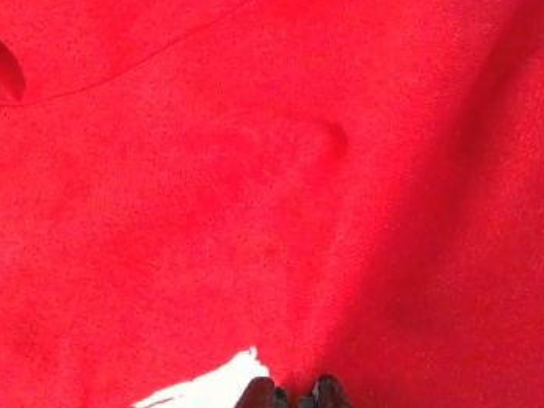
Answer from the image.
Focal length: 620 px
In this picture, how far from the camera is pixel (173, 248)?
About 15.1 centimetres.
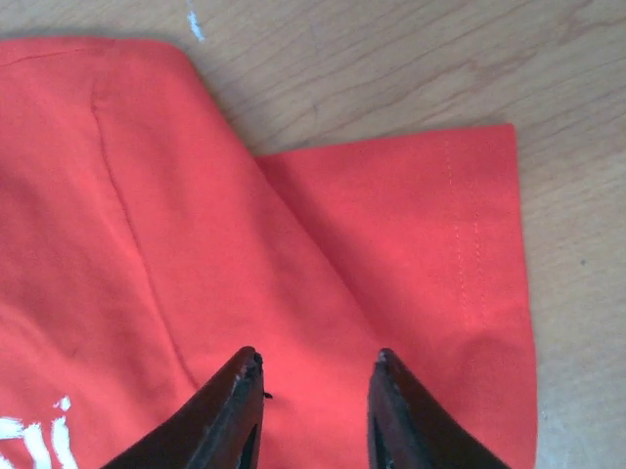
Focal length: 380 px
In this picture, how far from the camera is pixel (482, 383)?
About 13.7 centimetres.
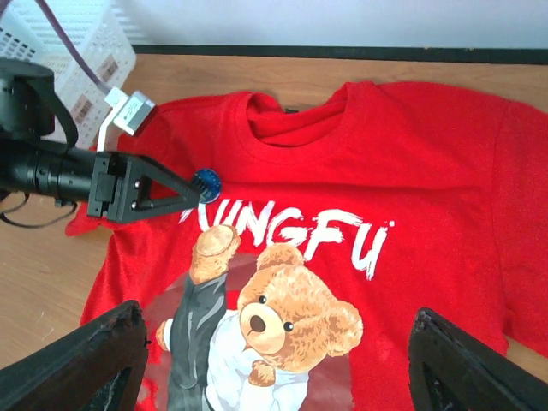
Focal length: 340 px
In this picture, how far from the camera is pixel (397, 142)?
About 34.5 centimetres.
